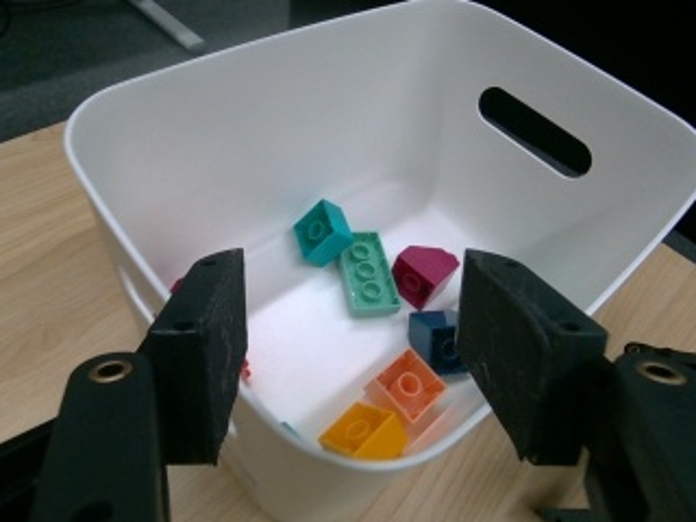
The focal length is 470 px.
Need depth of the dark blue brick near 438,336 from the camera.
The camera is 27.9 cm from the dark blue brick near 438,336.
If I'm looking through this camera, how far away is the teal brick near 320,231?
Maybe 31.4 cm.
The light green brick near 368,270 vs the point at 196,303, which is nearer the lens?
The point at 196,303, I think.
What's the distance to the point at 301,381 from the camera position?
Approximately 27.6 cm.
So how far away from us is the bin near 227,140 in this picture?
Estimated at 24.7 cm.
